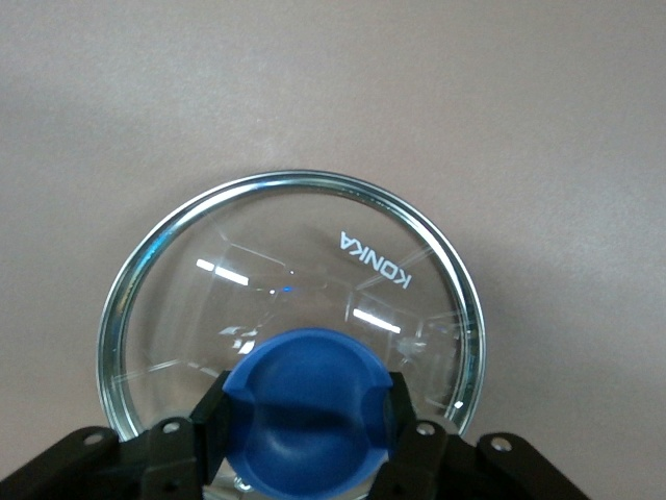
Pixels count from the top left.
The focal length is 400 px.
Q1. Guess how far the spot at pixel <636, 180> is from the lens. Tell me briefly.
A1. The spot at pixel <636, 180> has a depth from the camera of 189 millimetres.

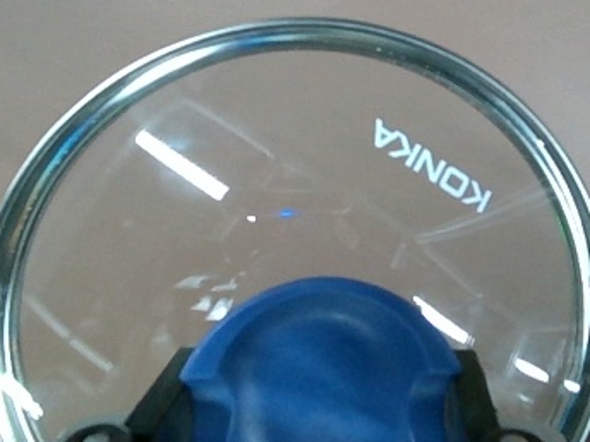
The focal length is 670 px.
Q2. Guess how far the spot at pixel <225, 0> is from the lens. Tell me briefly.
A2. The spot at pixel <225, 0> has a depth from the camera of 458 millimetres.

